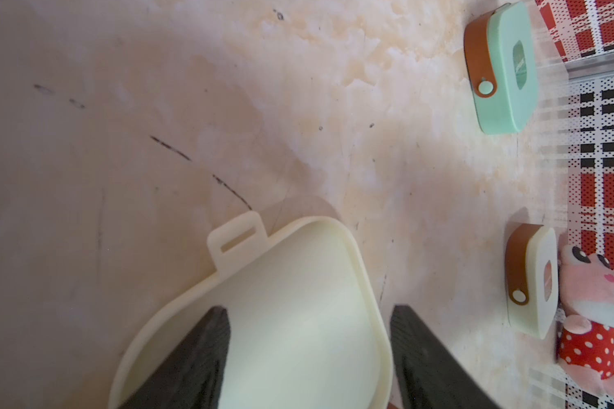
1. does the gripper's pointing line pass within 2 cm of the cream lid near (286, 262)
yep
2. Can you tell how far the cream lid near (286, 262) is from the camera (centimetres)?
About 12.1 cm.
